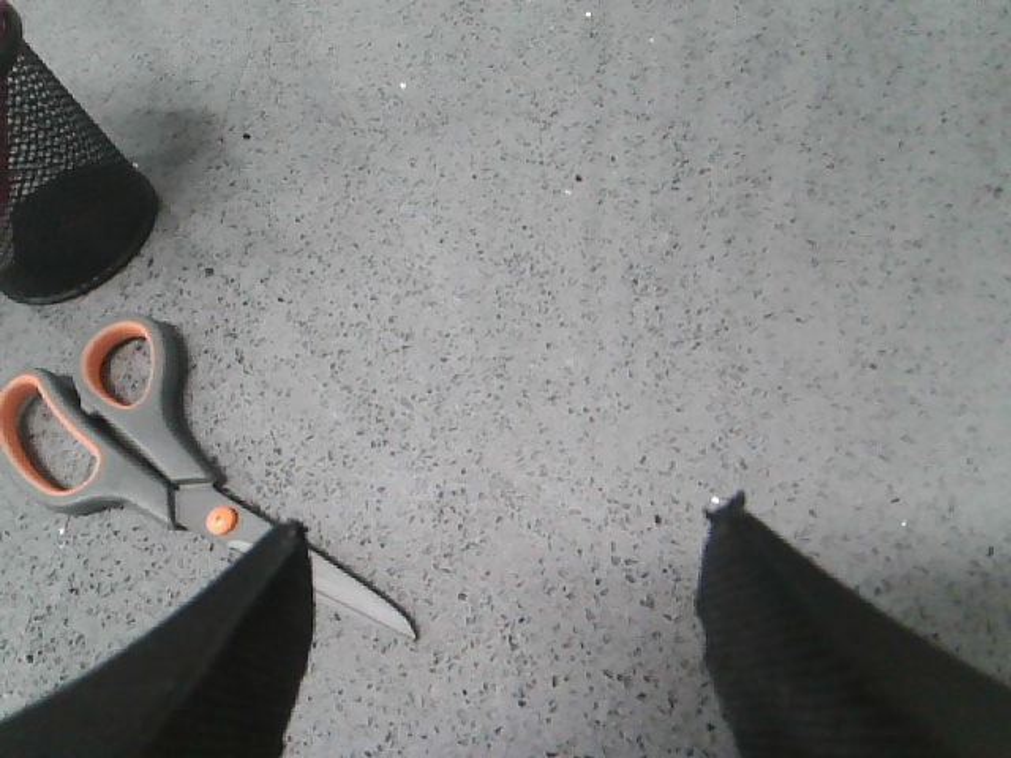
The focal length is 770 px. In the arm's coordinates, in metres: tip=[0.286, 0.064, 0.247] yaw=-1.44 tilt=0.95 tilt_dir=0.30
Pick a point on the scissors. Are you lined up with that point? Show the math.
Scissors: pixel (152, 469)
Going straight down, the gripper lands at: (619, 710)
Gap right in the picture ≈ -0.162 m
Gap up in the picture ≈ 0.090 m
Picture right, in the arm's axes = (cos(yaw), sin(yaw)) = (cos(-1.44), sin(-1.44)) = (0.130, -0.991)
Picture up, in the arm's axes = (-sin(yaw), cos(yaw)) = (0.991, 0.130)
Move = gap right × picture right + gap up × picture up = -0.162 × (0.130, -0.991) + 0.090 × (0.991, 0.130) = (0.068, 0.172) m
New position = tip + move = (0.286, 0.064) + (0.068, 0.172) = (0.354, 0.236) m
Distance to move = √(0.068² + 0.172²) = 0.185 m
Lined up (within 0.02 m)? 0.185 ≥ 0.02, so no
